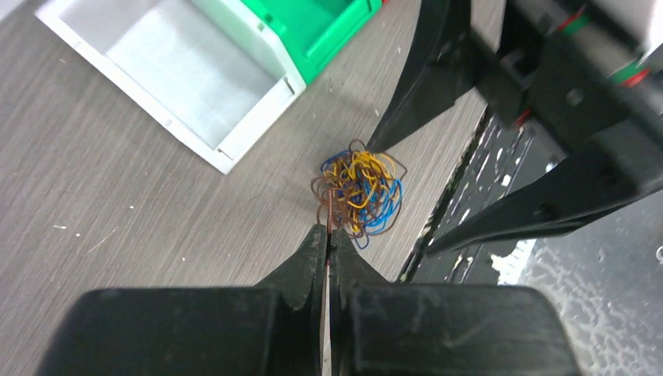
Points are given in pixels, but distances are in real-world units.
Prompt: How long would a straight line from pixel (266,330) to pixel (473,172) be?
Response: 41.4 centimetres

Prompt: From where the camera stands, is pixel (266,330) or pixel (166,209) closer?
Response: pixel (266,330)

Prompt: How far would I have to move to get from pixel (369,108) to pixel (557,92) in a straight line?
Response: 26.0 centimetres

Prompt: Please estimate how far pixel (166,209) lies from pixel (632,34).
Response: 36.2 centimetres

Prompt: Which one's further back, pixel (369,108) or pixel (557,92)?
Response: pixel (369,108)

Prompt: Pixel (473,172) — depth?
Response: 40.8 centimetres

